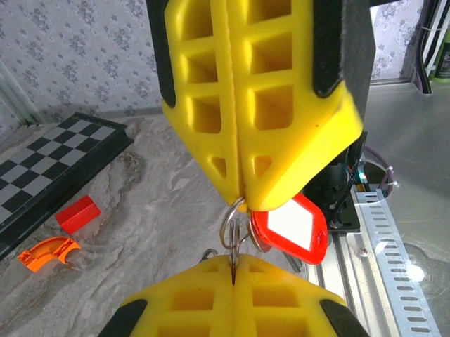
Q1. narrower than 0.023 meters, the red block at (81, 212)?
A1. No

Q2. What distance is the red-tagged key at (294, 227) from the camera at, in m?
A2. 0.094 meters

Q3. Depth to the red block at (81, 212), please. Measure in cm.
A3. 45.0 centimeters

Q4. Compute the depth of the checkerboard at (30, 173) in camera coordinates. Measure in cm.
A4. 52.0 centimeters

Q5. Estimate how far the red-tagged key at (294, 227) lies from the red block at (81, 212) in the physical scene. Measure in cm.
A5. 44.5 centimeters

